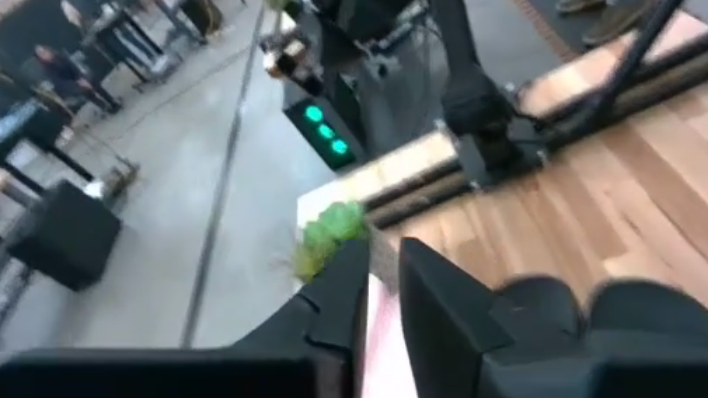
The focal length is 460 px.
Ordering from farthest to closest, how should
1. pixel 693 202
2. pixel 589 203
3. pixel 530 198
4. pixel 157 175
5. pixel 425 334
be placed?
pixel 157 175 → pixel 530 198 → pixel 589 203 → pixel 693 202 → pixel 425 334

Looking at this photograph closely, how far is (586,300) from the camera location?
1.747 feet

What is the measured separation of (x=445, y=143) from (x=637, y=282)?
515mm

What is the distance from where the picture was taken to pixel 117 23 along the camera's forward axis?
15.337ft

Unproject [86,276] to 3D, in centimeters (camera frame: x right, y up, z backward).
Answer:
(-189.0, -54.9, -318.3)

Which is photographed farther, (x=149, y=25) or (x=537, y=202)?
(x=149, y=25)

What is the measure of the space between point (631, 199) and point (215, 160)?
3346 mm

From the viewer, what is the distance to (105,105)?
203.26 inches

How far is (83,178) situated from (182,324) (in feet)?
8.743

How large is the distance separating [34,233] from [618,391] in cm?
358.6

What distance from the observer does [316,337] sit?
0.201 feet

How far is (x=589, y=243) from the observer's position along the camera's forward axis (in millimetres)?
575

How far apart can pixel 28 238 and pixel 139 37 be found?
2.902 meters

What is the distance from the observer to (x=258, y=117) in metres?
3.688

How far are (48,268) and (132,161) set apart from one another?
1.665 metres

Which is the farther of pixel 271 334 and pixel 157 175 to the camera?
pixel 157 175

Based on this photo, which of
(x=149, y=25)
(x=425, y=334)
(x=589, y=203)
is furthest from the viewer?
(x=149, y=25)

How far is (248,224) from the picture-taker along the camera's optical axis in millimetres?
2708

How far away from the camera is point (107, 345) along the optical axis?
264.2cm

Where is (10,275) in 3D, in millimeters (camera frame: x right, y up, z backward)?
(-2446, -544, -3195)

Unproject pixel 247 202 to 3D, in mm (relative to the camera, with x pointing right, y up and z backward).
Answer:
(-680, -21, -2894)

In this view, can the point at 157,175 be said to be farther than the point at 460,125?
Yes

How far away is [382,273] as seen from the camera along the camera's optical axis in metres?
0.580
